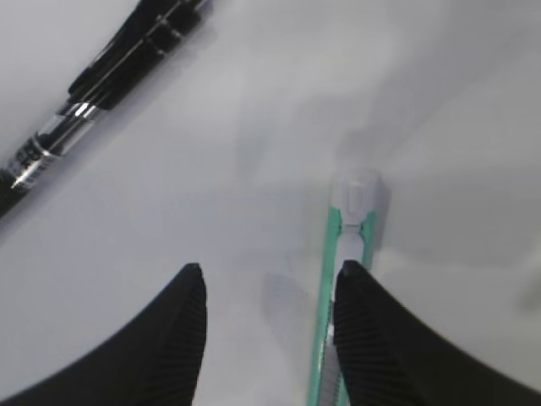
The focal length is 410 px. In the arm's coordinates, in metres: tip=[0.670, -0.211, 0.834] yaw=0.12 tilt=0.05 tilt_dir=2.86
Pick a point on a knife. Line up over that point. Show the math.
Knife: pixel (348, 222)
Going straight down, the gripper lands at: (270, 222)
Offset right in the picture ≈ 0.026 m
Offset up in the picture ≈ 0.007 m
Picture right, in the arm's axes = (cos(yaw), sin(yaw)) = (cos(0.12), sin(0.12)) = (0.993, 0.120)
Picture up, in the arm's axes = (-sin(yaw), cos(yaw)) = (-0.120, 0.993)
Move = offset right × picture right + offset up × picture up = 0.026 × (0.993, 0.120) + 0.007 × (-0.120, 0.993) = (0.025, 0.010) m
New position = tip + move = (0.670, -0.211) + (0.025, 0.010) = (0.695, -0.201) m
Distance to move = √(0.025² + 0.010²) = 0.027 m
Lined up to begin with (within 0.02 m)? 0.027 ≥ 0.02, so no
